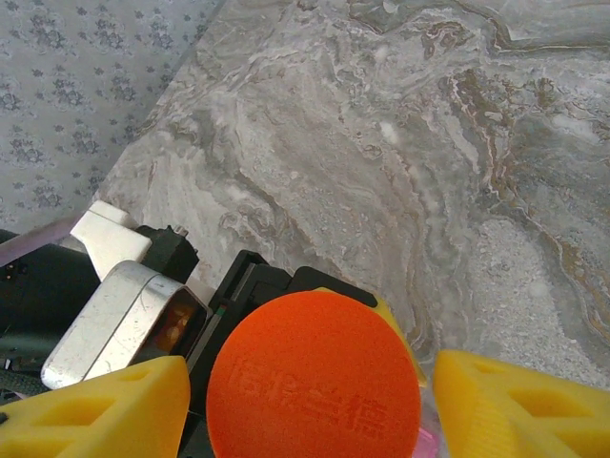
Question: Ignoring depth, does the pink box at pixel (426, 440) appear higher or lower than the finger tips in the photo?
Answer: Lower.

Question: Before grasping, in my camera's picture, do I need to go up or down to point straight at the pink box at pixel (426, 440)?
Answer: Down.

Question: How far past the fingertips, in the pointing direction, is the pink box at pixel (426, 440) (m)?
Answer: Around 0.101 m.

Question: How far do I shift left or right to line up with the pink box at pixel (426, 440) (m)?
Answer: Right by 0.083 m.

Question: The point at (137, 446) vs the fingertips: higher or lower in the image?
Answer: Lower.

